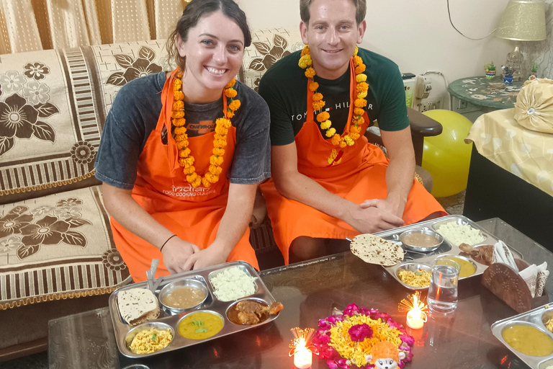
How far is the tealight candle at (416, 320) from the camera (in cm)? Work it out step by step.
Edges: (413, 309), (413, 329)
Real span ~ 5.1 cm
Apparent span = 329 - 309 = 20 px
Focal length ~ 480 px
Depth = focal length * real span / apparent span = 480 * 5.1 / 20 = 122.4 cm
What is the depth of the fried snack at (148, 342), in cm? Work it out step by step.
Edges: (129, 346), (172, 337)
Real span ~ 10.8 cm
Apparent span = sqrt((172 - 129)**2 + (346 - 337)**2) = 44 px
Depth = focal length * real span / apparent span = 480 * 10.8 / 44 = 117.8 cm
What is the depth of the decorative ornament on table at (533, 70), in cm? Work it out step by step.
Edges: (534, 61), (533, 77)
Real span ~ 12.0 cm
Apparent span = sqrt((534 - 533)**2 + (77 - 61)**2) = 16 px
Depth = focal length * real span / apparent span = 480 * 12.0 / 16 = 360.0 cm
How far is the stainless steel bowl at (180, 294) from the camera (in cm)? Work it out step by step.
Edges: (159, 301), (207, 288)
Real span ~ 14.4 cm
Apparent span = sqrt((207 - 159)**2 + (301 - 288)**2) = 50 px
Depth = focal length * real span / apparent span = 480 * 14.4 / 50 = 138.2 cm
